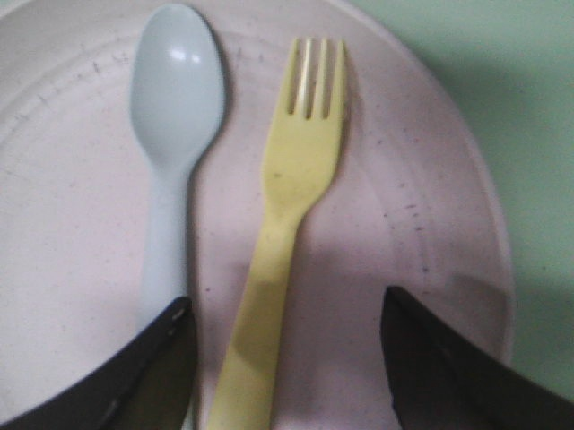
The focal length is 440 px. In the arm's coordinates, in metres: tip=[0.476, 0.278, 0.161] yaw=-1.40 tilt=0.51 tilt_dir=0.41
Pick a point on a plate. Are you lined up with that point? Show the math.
Plate: at (409, 217)
Going straight down, the gripper lands at: (306, 313)
Offset right in the image ≈ 0.035 m
Offset up in the image ≈ 0.031 m
Image right, in the arm's axes = (cos(yaw), sin(yaw)) = (cos(-1.40), sin(-1.40)) = (0.170, -0.985)
Image up, in the arm's axes = (-sin(yaw), cos(yaw)) = (0.985, 0.170)
Move = offset right * image right + offset up * image up = 0.035 * (0.170, -0.985) + 0.031 * (0.985, 0.170) = (0.036, -0.029) m
New position = tip + move = (0.476, 0.278) + (0.036, -0.029) = (0.512, 0.249) m
Distance to move = sqrt(0.036^2 + (-0.029)^2) = 0.046 m
Lined up (within 0.02 m)? 0.046 >= 0.02, so no
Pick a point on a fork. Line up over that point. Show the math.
Fork: at (303, 141)
Going straight down, the gripper lands at: (306, 313)
Offset right in the image ≈ 0.002 m
Offset up in the image ≈ 0.057 m
Image right, in the arm's axes = (cos(yaw), sin(yaw)) = (cos(-1.40), sin(-1.40)) = (0.170, -0.985)
Image up, in the arm's axes = (-sin(yaw), cos(yaw)) = (0.985, 0.170)
Move = offset right * image right + offset up * image up = 0.002 * (0.170, -0.985) + 0.057 * (0.985, 0.170) = (0.056, 0.008) m
New position = tip + move = (0.476, 0.278) + (0.056, 0.008) = (0.532, 0.286) m
Distance to move = sqrt(0.056^2 + 0.008^2) = 0.057 m
Lined up before the move (within 0.02 m)? 0.057 >= 0.02, so no
